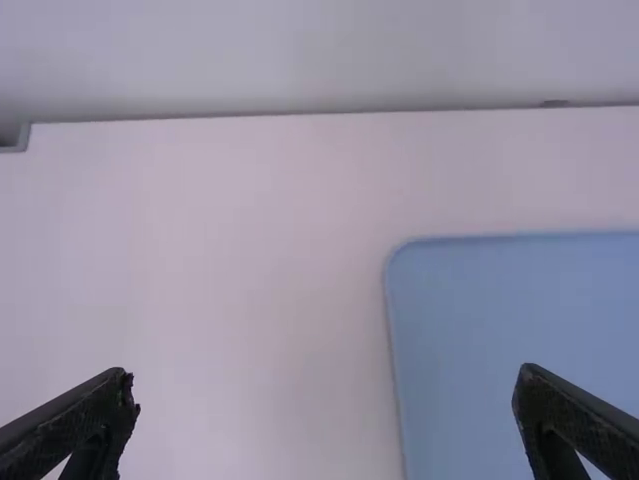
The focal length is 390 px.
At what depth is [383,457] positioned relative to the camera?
0.299m

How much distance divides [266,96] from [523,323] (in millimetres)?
324

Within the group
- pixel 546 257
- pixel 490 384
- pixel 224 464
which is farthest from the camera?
pixel 546 257

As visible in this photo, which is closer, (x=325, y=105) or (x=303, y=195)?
(x=303, y=195)

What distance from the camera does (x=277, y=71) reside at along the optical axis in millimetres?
374

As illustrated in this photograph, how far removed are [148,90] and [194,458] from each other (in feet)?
1.091

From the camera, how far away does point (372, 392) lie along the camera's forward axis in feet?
1.033

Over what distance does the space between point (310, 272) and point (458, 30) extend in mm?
248

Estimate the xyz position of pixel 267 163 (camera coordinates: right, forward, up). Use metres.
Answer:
(-0.050, 0.381, 0.073)

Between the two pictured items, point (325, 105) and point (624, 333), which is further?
point (325, 105)

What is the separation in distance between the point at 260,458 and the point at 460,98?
395 mm

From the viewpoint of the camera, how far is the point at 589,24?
0.344m

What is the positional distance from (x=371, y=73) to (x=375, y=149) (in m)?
0.073

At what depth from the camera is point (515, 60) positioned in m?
0.378

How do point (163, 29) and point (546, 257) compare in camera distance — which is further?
point (546, 257)

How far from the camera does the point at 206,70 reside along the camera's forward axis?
36.7cm

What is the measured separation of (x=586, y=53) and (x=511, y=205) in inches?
6.38

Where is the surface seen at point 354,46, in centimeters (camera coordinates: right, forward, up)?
(3.1, 35.2, 17.3)

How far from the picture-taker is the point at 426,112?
411mm

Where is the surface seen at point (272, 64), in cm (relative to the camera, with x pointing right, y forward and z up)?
(-4.3, 36.6, 16.3)

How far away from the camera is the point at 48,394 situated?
0.994 feet

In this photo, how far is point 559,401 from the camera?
76mm

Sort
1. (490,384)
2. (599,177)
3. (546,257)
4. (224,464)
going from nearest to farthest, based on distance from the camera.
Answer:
(224,464)
(490,384)
(546,257)
(599,177)
